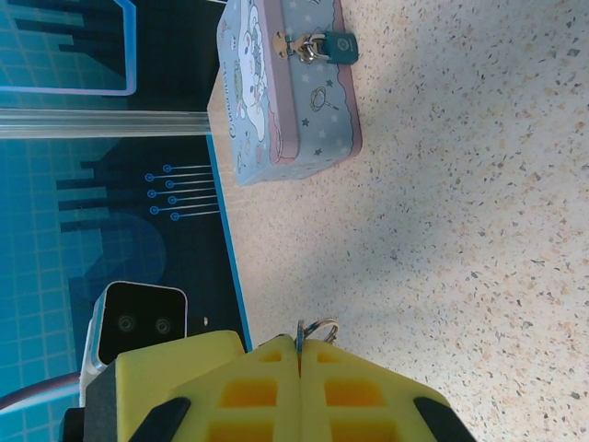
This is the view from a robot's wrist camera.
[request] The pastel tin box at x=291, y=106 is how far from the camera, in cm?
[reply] 27.5
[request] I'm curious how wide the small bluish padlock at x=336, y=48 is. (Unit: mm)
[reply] 24
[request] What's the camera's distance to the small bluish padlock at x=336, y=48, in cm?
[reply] 28.5
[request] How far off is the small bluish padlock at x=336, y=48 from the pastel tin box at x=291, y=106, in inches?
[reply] 2.4
